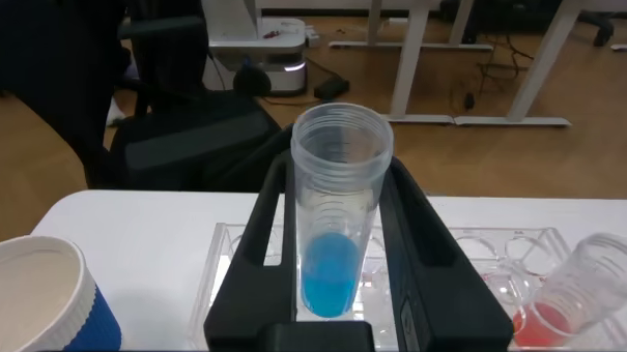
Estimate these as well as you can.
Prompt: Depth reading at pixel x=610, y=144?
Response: Roughly 161 centimetres

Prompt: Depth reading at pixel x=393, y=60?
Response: Roughly 225 centimetres

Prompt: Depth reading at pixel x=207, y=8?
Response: Roughly 160 centimetres

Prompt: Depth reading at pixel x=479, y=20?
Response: Roughly 255 centimetres

